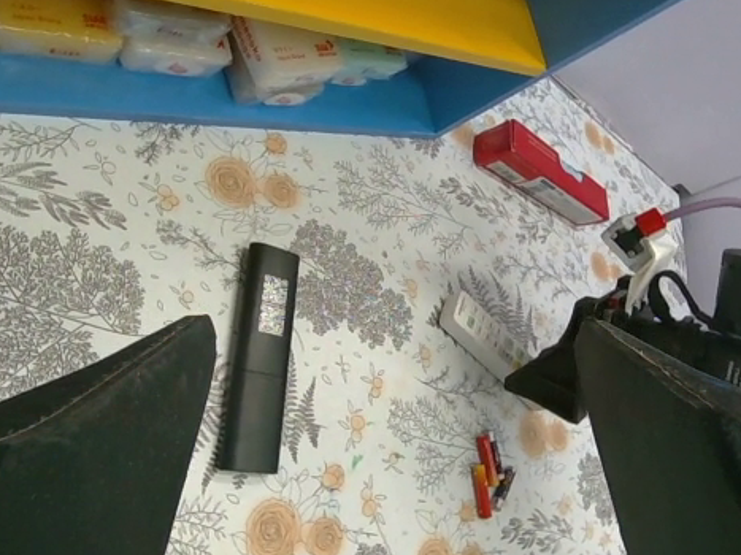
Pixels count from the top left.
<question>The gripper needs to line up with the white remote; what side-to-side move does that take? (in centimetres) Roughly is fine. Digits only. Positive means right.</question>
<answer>6</answer>
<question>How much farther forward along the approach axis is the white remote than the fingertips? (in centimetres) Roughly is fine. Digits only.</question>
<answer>23</answer>
